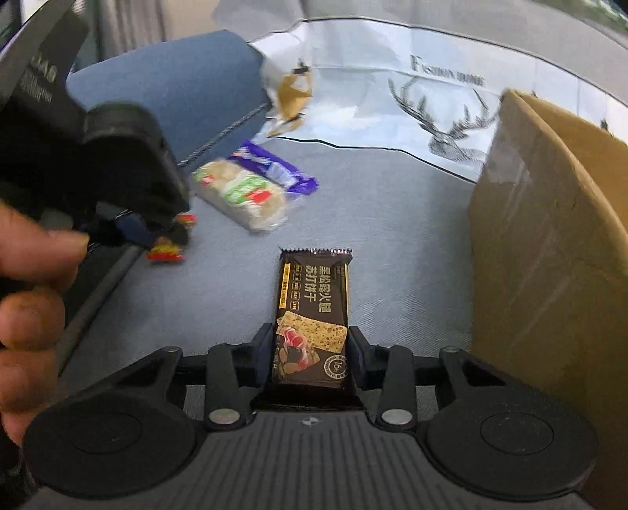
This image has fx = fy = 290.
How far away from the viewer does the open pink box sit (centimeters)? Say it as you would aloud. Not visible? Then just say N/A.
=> N/A
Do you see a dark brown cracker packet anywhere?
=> yes
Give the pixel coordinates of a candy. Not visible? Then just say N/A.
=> (167, 253)
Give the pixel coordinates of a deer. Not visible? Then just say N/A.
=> (445, 145)
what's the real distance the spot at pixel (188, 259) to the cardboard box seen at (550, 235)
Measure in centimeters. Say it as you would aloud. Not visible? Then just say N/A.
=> twenty-five centimetres
